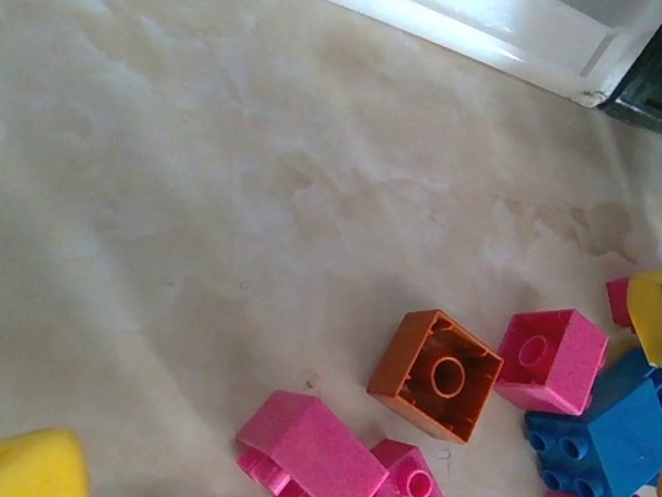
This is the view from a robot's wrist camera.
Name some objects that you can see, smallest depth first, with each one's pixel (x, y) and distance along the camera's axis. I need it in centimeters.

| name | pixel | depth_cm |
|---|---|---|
| brown toy brick | [432, 373] | 18.2 |
| pink toy brick | [552, 361] | 19.4 |

